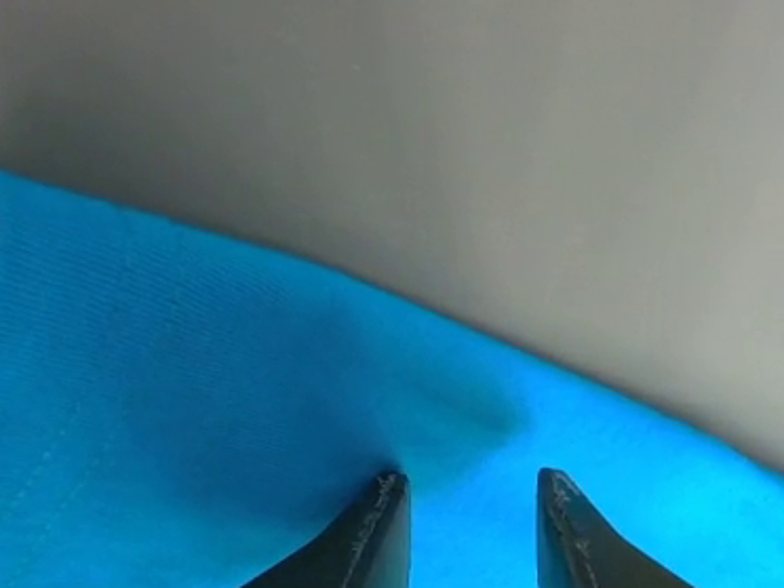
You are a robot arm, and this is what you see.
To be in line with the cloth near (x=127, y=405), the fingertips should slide 4.7 centimetres left.
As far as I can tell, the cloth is 11.3 centimetres from the camera.
